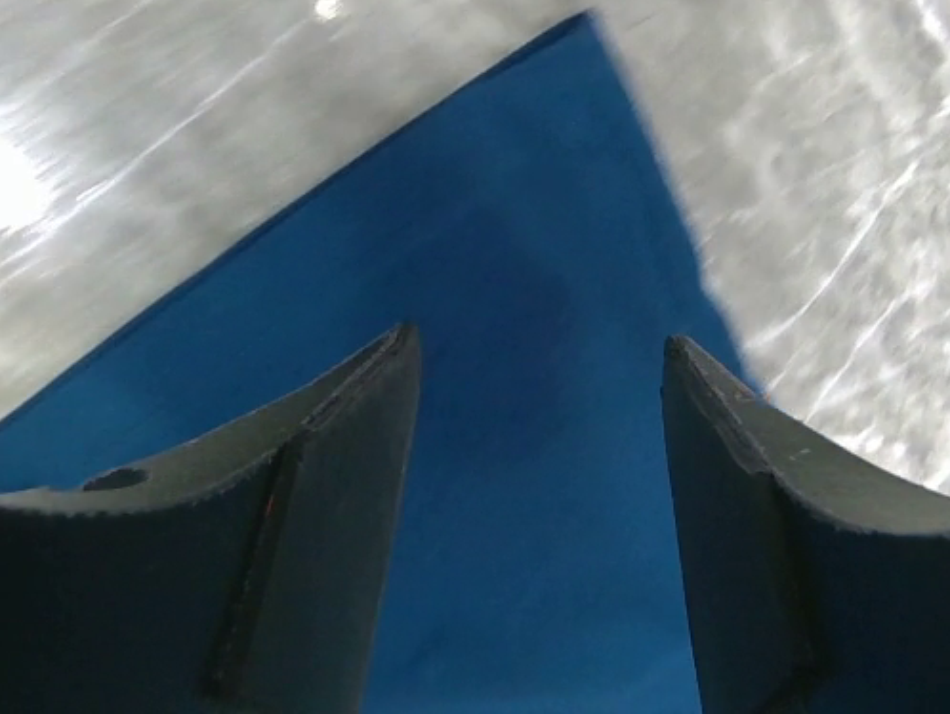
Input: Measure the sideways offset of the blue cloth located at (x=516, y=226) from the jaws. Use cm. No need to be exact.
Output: 1 cm left
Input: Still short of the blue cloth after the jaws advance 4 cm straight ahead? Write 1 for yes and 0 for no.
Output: 1
